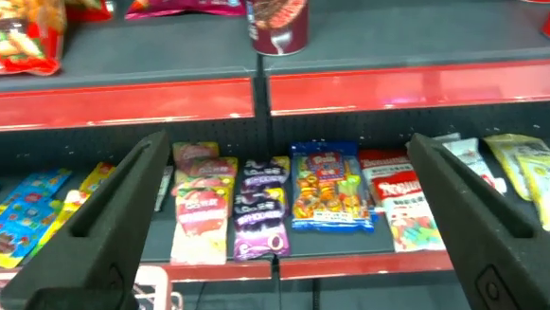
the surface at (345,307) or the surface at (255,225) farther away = surface at (345,307)
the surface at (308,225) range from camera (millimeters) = 623
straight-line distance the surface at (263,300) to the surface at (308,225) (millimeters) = 432
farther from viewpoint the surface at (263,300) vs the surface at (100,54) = surface at (263,300)
